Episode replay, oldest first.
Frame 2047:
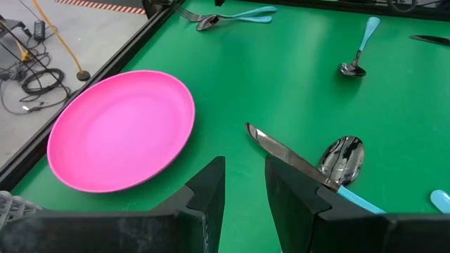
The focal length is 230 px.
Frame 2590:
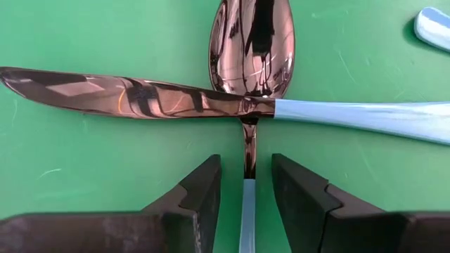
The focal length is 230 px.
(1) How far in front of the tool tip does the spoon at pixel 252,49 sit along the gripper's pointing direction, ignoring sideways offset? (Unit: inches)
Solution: 0.2
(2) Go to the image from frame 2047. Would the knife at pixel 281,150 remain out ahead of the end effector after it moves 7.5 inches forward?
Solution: no
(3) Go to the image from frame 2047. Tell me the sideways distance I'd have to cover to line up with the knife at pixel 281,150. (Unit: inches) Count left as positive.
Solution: -2.1
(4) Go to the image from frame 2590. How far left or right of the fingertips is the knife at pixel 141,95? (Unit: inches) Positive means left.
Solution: 1.8
